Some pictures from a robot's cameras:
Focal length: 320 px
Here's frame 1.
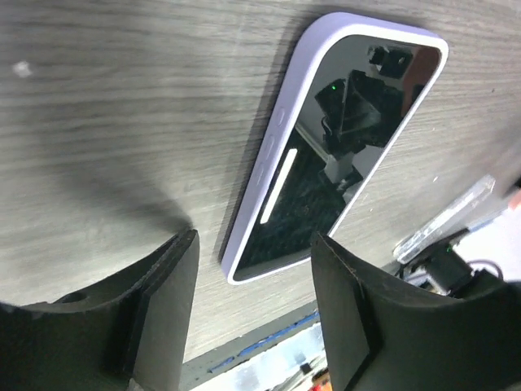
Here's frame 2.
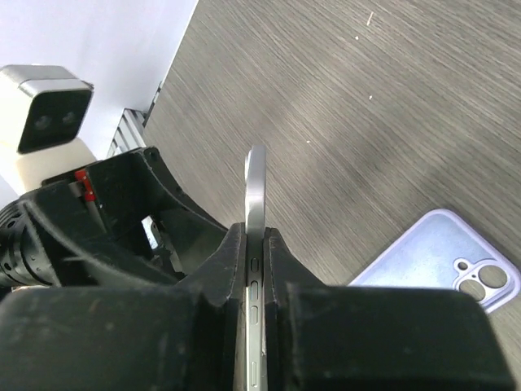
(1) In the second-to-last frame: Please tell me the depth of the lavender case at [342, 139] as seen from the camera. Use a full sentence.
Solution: The lavender case at [342, 139] appears at a camera distance of 5.4 in.
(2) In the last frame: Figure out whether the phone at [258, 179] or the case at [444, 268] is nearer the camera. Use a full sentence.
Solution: Of the case at [444, 268] and the phone at [258, 179], nearest the camera position is the phone.
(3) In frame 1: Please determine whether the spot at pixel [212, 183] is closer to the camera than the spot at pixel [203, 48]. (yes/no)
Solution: No
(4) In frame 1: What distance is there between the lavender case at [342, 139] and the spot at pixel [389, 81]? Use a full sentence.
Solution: The spot at pixel [389, 81] lies at a distance from the lavender case at [342, 139] of about 1.1 in.
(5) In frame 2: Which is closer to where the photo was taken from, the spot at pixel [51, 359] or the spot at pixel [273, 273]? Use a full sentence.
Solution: Of the spot at pixel [273, 273] and the spot at pixel [51, 359], the one nearer the lens is the spot at pixel [51, 359].
